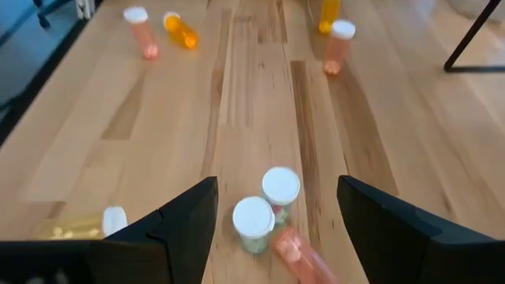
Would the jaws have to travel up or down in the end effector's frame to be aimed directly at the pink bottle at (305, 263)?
Down
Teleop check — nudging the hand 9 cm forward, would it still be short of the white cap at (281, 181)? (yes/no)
No
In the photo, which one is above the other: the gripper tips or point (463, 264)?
The gripper tips
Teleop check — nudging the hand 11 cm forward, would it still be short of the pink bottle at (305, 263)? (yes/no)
No
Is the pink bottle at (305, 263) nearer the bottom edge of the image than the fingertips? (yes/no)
Yes
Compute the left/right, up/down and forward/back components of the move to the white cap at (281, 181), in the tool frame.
Right 0.6 cm, down 3.2 cm and forward 6.1 cm
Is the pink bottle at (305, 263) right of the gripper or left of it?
Right
